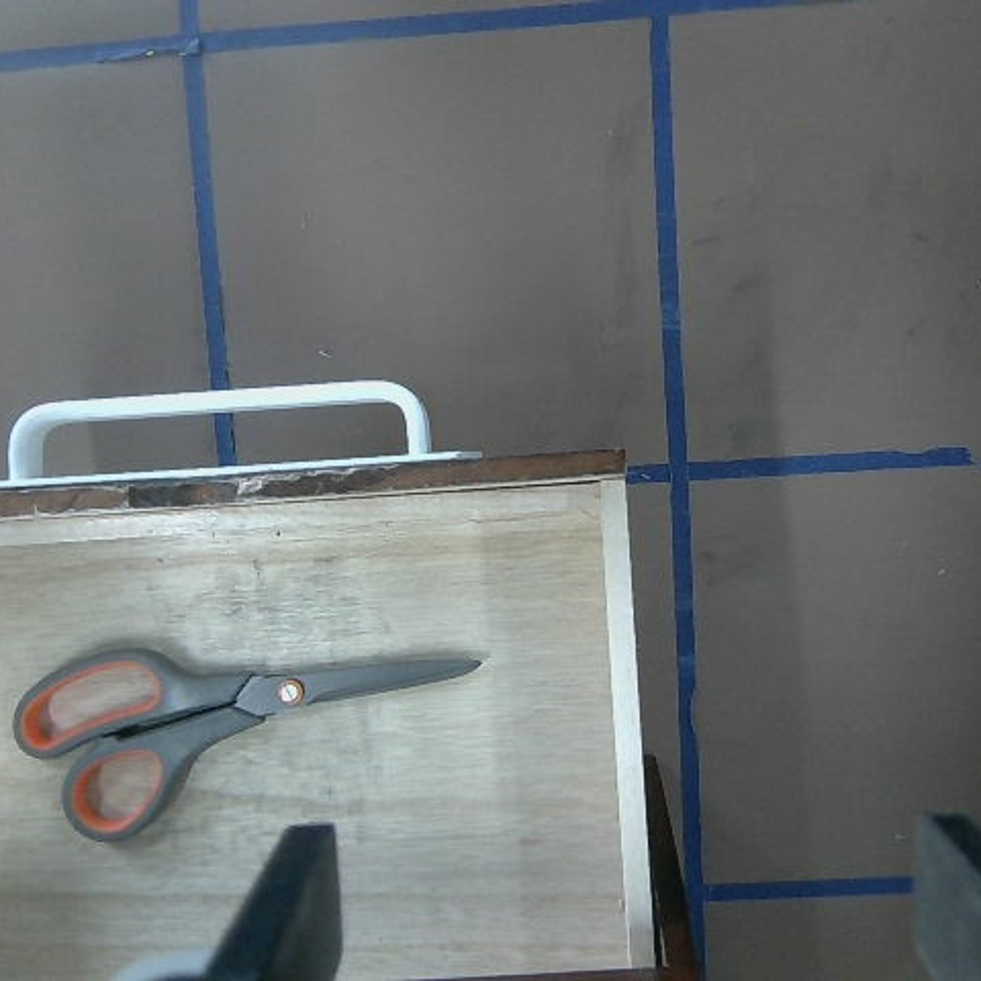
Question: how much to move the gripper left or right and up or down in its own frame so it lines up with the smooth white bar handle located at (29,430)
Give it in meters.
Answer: Left 0.222m and up 0.062m

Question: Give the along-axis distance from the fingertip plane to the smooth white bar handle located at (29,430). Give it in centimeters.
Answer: 22.7cm

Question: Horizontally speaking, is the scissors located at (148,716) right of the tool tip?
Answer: Nope

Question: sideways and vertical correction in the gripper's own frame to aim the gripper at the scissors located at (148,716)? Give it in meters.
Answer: Left 0.181m and down 0.058m

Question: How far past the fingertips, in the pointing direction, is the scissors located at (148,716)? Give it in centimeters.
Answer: 23.2cm

